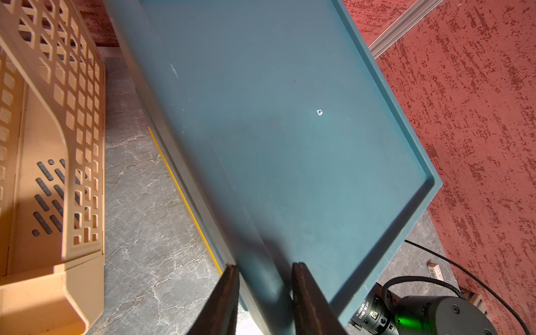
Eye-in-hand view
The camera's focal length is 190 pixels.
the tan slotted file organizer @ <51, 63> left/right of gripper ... Left.
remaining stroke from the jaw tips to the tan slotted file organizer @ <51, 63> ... 0.118 m.
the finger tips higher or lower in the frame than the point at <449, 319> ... Higher.
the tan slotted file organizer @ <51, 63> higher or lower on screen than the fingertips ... Higher.
